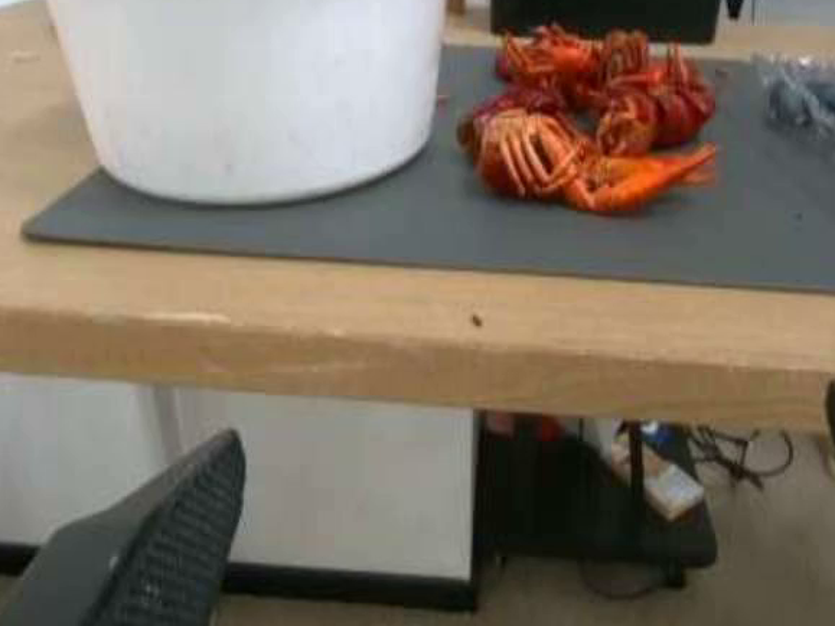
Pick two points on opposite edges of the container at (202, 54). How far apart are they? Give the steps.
Real span ≈ 18.4 cm
Opposite edges: (65, 54), (439, 54)
Apparent span = 439 − 65 = 374 px
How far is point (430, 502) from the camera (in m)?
1.164
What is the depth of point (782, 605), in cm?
124.8
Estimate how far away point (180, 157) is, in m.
0.342
